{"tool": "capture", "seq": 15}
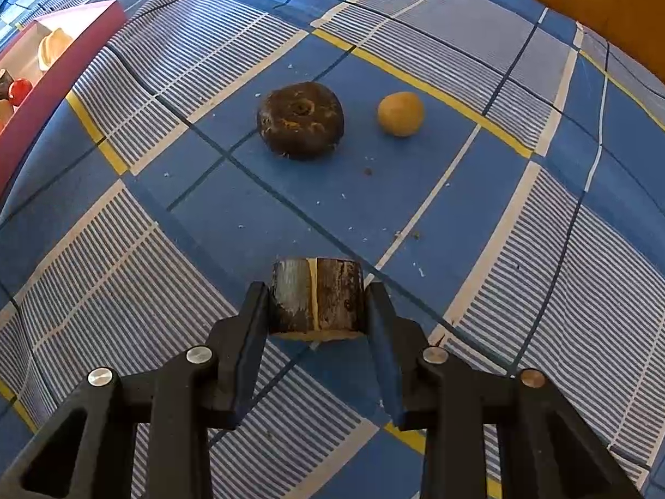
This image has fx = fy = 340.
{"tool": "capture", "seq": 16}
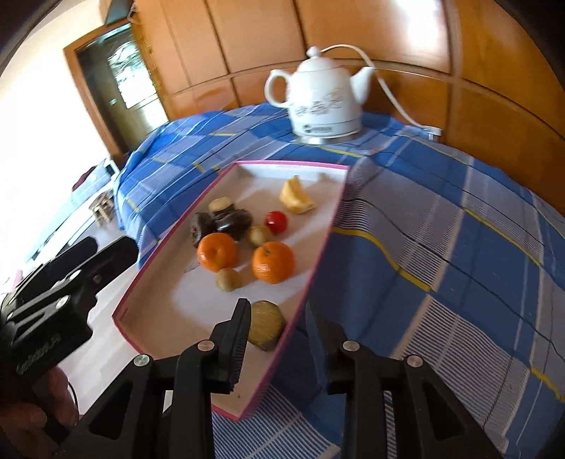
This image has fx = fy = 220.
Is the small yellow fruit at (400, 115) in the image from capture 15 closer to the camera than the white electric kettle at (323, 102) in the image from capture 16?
Yes.
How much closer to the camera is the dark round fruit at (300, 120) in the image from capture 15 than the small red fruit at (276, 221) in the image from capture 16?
84 mm.
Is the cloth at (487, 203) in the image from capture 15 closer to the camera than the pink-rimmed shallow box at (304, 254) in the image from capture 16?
Yes.
